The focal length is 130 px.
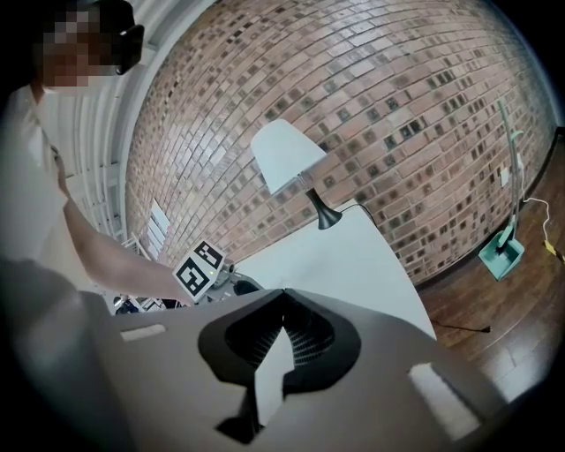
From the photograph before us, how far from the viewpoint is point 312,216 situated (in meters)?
0.585

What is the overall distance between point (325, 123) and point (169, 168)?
0.994m

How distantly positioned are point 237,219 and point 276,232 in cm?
23.2

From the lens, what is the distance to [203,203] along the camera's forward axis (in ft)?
2.432

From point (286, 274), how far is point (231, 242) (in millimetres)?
564

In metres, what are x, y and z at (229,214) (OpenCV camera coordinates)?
(-0.305, -0.052, 0.717)

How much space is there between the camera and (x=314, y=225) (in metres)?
0.528

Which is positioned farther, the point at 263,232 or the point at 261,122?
the point at 263,232

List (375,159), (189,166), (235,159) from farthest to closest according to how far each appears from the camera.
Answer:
(189,166) > (235,159) > (375,159)

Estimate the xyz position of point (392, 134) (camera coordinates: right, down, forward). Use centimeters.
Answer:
(40.2, -33.3, 35.3)

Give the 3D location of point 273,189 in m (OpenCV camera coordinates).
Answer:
(-0.032, -0.104, 0.389)

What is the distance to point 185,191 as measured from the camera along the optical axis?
0.748 m

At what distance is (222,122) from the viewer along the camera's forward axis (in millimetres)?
509

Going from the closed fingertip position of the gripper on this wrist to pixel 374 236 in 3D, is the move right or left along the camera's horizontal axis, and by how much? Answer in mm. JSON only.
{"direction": "right", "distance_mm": 193}

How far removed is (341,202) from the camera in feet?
1.714

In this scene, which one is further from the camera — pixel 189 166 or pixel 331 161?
pixel 189 166

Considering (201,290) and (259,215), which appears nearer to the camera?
(201,290)

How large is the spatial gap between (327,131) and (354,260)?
0.465 metres

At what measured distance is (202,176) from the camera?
66.4 cm

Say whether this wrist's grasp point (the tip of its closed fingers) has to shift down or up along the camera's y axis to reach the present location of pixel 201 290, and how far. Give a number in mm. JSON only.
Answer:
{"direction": "down", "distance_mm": 51}

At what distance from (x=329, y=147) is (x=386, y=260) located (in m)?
0.443

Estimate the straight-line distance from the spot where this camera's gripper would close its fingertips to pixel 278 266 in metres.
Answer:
0.336

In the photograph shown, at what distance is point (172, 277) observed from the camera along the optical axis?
0.189m

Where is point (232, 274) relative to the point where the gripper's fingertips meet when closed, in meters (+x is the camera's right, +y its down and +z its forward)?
(-0.100, 0.052, 0.151)

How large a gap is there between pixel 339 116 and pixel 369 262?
50.5 cm

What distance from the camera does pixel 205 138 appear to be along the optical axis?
563 millimetres

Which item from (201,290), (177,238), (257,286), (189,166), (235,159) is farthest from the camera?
(177,238)
